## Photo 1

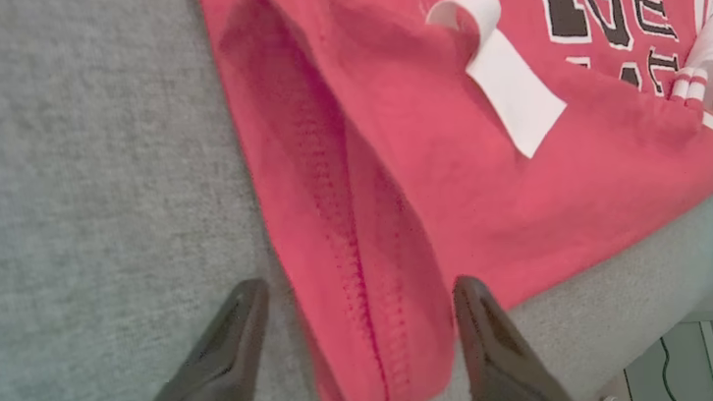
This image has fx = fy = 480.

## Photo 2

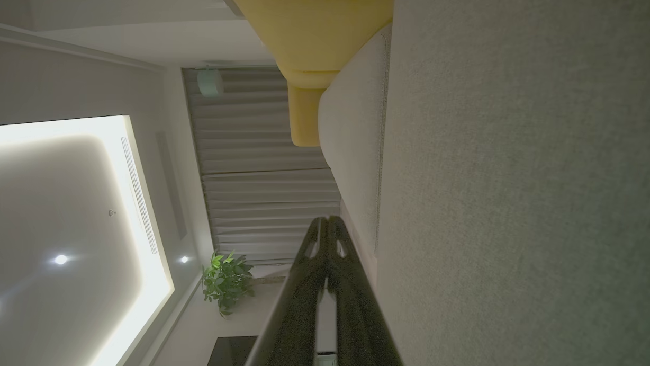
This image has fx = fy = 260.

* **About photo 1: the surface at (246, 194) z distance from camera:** 103 millimeters
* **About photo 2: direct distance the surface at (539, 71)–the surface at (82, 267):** 2879 millimeters
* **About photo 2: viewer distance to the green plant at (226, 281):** 3337 millimeters
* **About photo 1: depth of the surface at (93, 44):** 92 millimeters
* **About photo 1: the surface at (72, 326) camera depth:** 81 millimeters
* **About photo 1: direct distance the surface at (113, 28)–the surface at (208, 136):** 26 millimeters
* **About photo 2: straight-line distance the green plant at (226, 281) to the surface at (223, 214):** 1102 millimeters
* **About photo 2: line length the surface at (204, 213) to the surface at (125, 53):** 2215 millimeters
